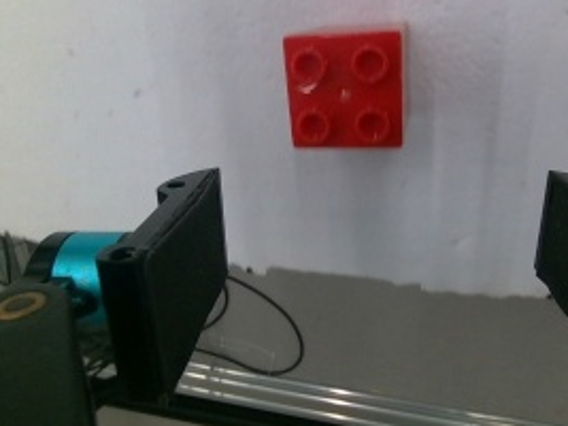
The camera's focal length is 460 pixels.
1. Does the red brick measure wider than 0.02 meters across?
yes
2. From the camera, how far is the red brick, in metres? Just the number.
0.121
